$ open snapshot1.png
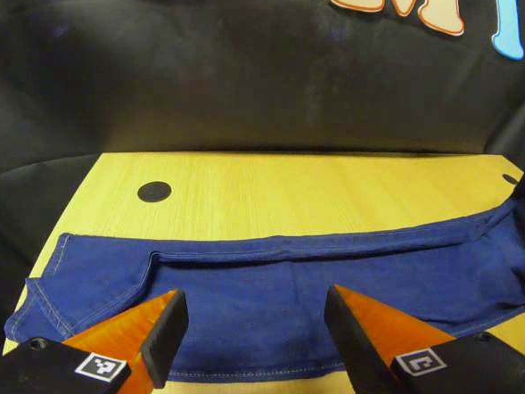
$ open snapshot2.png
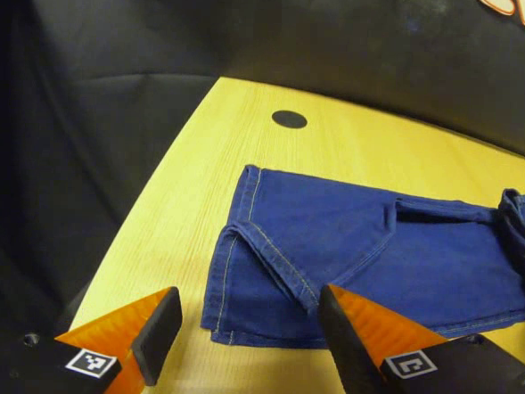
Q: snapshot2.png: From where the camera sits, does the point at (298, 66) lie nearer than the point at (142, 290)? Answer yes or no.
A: No
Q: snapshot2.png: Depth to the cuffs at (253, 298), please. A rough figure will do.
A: I'd say 0.19 meters.
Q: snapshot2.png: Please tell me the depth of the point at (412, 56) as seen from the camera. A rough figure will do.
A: 0.39 meters or so.
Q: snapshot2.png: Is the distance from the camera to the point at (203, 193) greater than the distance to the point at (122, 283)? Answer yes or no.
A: Yes
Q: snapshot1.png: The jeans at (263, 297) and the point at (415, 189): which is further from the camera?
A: Looks like the point at (415, 189).
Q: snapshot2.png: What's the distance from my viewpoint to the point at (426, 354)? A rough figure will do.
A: I'd say 0.07 meters.
